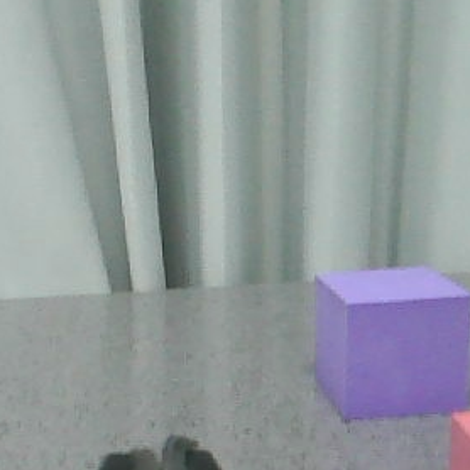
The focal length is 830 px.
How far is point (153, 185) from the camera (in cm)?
64.6
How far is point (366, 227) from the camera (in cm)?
67.5
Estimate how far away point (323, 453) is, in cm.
37.8
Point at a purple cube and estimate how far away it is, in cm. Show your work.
Position in the image: (393, 327)
Edges: (316, 343), (469, 343)
Size in pixels = 469 − 316 = 153 px
Physical size ≈ 7.8 cm
Depth = focal length × physical size / size in pixels = 830 × 7.8 / 153 = 42.3 cm
